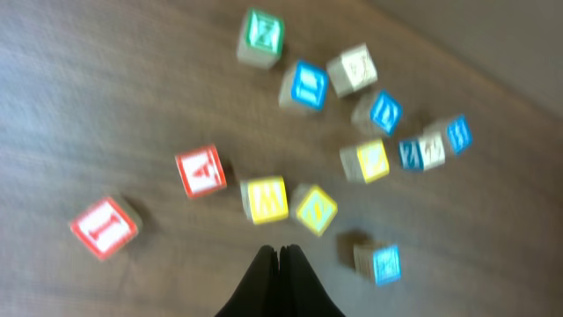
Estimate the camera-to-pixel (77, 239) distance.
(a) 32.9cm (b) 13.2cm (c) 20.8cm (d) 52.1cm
c
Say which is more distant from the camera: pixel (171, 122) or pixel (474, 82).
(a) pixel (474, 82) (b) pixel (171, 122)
a
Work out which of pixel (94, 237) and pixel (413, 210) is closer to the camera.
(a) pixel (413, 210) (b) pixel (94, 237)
b
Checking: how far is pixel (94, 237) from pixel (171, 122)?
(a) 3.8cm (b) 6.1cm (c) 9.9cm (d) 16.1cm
c
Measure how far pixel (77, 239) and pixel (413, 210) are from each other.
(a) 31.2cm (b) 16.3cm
a
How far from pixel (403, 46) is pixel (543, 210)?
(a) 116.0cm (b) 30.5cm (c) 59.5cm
b
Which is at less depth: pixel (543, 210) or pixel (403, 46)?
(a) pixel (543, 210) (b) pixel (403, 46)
b
